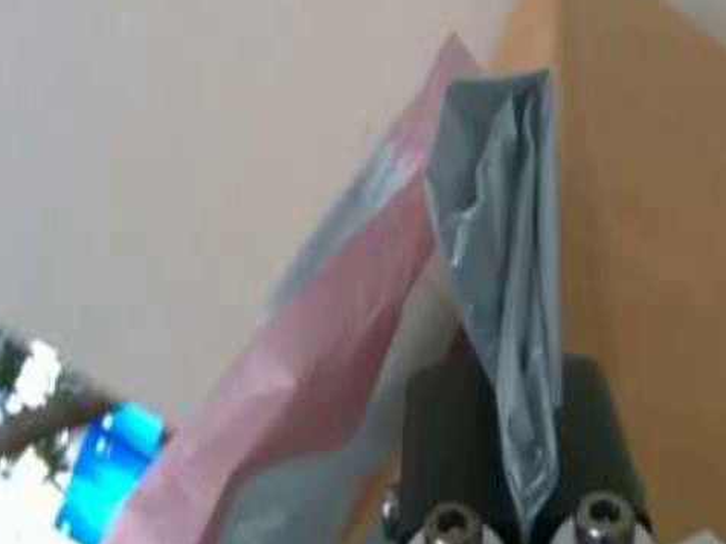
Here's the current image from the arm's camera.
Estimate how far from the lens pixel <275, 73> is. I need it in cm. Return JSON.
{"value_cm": 47.6}
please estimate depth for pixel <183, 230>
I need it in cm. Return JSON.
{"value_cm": 53.9}
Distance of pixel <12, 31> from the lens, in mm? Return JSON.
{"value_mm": 496}
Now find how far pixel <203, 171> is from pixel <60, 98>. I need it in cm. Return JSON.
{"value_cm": 9.8}
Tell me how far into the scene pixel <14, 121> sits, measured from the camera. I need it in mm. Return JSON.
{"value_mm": 525}
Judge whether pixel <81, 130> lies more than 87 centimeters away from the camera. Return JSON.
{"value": false}
